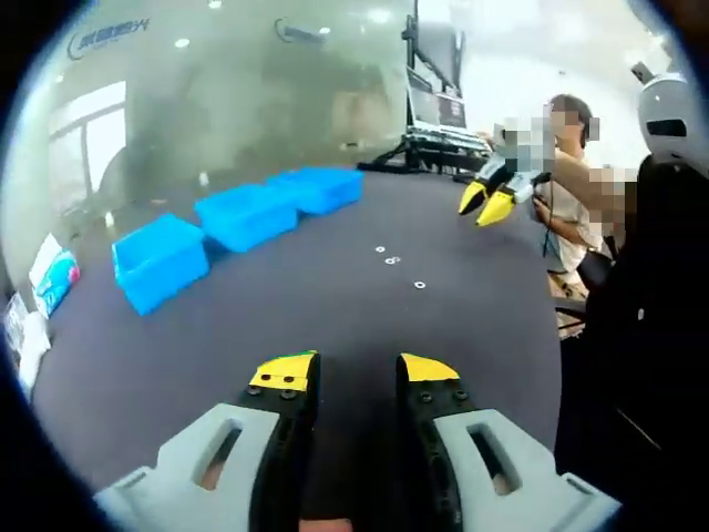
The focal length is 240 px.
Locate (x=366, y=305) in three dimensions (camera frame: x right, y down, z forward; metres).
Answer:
(0.003, 0.041, 0.200)

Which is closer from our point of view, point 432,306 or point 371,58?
point 432,306

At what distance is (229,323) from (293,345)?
65 mm

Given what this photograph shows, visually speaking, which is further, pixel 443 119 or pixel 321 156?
pixel 443 119

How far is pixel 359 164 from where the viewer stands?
30.08 inches

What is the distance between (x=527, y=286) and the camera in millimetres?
213

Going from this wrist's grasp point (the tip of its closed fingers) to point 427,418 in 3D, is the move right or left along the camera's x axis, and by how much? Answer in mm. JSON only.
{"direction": "right", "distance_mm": 23}

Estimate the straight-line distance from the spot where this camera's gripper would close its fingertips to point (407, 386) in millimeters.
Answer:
46

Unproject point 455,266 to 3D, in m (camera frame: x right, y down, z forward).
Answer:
(0.106, 0.010, 0.251)

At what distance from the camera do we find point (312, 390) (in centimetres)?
8.7

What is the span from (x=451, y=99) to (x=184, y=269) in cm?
162.7

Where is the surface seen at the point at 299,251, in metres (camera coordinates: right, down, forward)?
(-0.077, -0.008, 0.283)

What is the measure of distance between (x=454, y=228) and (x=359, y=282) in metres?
0.20

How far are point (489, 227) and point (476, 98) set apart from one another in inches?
64.38

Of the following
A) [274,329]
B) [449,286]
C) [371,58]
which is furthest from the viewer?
[371,58]

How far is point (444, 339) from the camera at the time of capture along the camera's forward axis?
16.4 centimetres

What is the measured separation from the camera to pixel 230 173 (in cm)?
53.3

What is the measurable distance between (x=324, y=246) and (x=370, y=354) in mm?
170

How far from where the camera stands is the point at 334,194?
0.39 meters

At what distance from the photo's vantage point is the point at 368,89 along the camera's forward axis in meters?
0.85

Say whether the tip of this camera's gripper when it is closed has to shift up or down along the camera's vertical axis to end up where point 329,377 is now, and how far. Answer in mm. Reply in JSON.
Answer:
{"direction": "down", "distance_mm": 27}

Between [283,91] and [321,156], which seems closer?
[283,91]

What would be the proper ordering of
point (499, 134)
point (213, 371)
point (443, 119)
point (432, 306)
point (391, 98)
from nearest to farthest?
point (213, 371) → point (432, 306) → point (499, 134) → point (391, 98) → point (443, 119)

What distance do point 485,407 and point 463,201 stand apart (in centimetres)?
26.9

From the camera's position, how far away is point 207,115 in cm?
40.9

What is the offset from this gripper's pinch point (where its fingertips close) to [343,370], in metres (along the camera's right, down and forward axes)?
(-0.009, 0.025, 0.019)

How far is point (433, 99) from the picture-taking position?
91.1 centimetres
